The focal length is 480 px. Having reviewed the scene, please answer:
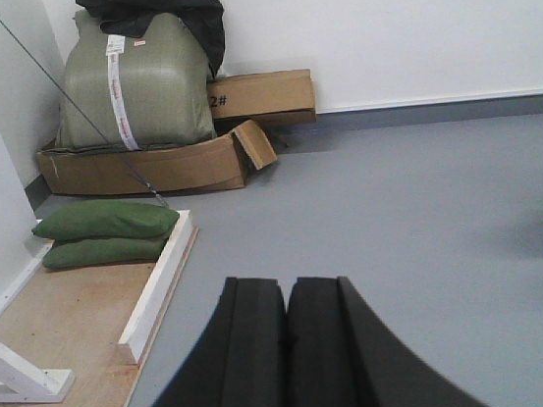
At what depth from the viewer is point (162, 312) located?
1482 millimetres

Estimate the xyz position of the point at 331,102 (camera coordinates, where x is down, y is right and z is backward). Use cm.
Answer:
(-51.6, 30.6, -244.8)

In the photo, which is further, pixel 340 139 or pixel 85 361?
pixel 340 139

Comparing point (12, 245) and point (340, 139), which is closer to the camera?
point (12, 245)

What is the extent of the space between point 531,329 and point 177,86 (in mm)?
1482

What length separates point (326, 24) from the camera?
2.246 meters

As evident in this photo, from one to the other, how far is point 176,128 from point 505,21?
1548 millimetres

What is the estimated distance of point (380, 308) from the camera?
53.81 inches

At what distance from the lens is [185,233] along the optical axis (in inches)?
68.83

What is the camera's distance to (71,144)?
6.509ft

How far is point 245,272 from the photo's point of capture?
5.273ft

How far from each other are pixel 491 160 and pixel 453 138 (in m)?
0.264

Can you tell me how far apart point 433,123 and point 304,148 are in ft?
2.206

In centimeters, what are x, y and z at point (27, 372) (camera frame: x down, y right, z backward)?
(40.7, -58.6, -121.6)

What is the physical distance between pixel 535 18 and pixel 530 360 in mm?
1656

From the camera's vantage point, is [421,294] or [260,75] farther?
[260,75]

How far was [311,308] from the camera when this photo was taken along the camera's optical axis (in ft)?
0.383

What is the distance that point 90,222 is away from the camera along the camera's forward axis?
5.488 ft

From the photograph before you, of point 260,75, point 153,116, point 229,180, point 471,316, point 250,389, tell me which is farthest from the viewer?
point 260,75

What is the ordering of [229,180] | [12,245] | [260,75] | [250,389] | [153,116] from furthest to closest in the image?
[260,75] → [229,180] → [153,116] → [12,245] → [250,389]

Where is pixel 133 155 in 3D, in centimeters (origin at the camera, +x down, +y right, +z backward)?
(-20.0, -57.2, -202.9)

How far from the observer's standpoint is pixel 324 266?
1.582 m

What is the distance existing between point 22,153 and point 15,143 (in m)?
0.056
